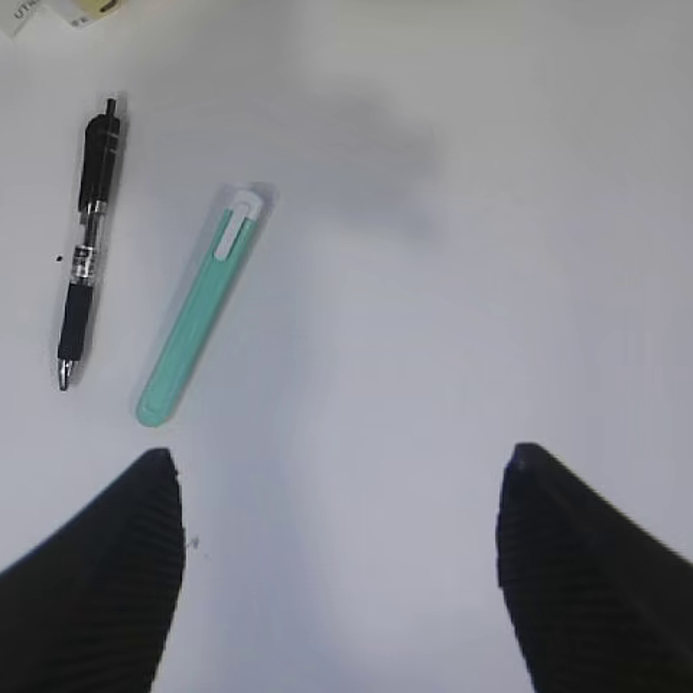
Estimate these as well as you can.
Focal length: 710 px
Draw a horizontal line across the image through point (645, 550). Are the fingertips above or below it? above
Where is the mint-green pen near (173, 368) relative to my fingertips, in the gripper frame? 0.076 metres left / 0.095 metres down / 0.213 metres forward
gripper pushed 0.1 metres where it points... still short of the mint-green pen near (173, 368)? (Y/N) Y
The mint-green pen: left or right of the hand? left
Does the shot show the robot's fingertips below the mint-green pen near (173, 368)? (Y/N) Y
